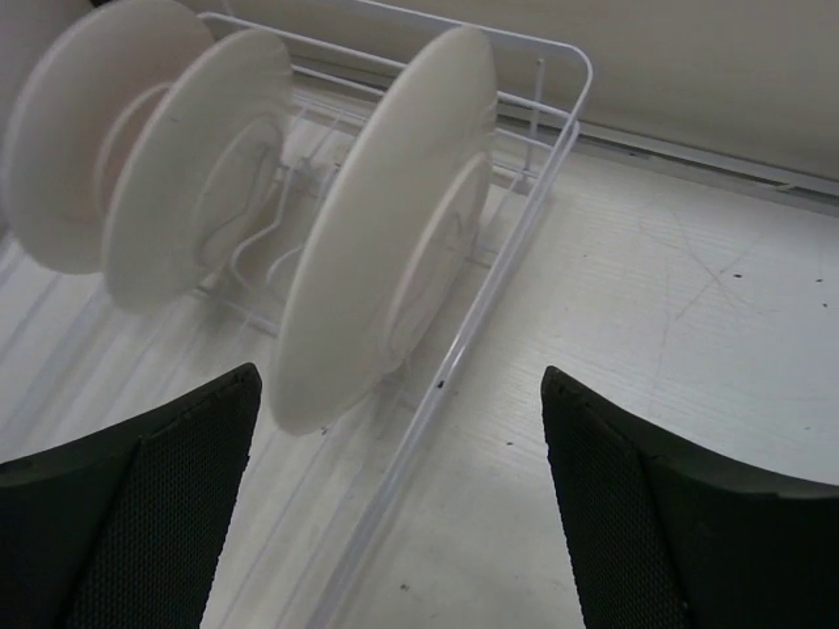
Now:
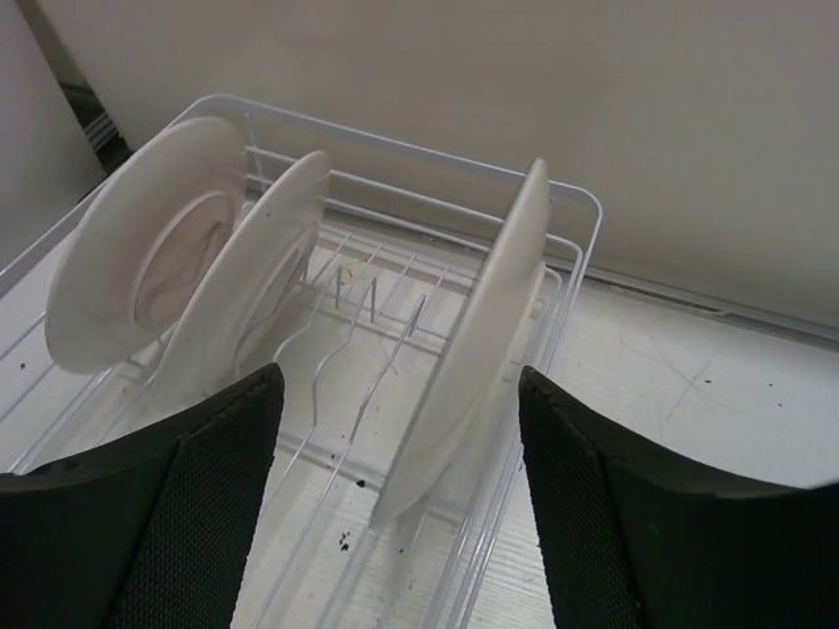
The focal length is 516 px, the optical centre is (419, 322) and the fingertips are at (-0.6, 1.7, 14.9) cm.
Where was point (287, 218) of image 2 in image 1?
[213, 116]
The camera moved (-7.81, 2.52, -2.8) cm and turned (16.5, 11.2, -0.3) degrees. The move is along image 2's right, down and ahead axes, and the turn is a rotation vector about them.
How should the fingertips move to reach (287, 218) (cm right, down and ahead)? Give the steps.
Same point in image 1: (213, 116)
Lens distortion: small
Without the rotation = (213, 116) rotated by (-16.5, -11.2, 0.3) degrees = (106, 262)
Parallax in x = 106 - 287 = -181 px
Pixels from centre = 106 - 419 = -313 px
Depth = (focal length · move right - pixels from centre · move ahead) / parallax = (516 · (-7.81) - (-313) · (-2.8)) / (-181) = (-4029.96 - 876.4) / (-181) = -4906.36 / (-181) = 27.1 cm
Right of the camera = (x - centre x) · depth / focal length = (287 - 419) · 27.1 / 516 = -6.9 cm
Down from the camera = (y - centre y) · depth / focal length = (218 - 322) · 27.1 / 516 = -5.5 cm
From the fingertips = (right, down, depth) - fingertips = (-6.9, -5.5, 27.1) - (-0.6, 1.7, 14.9) = (-6.3, -7.2, 12.2) cm
If I closed now, would that point be between the fingertips? no
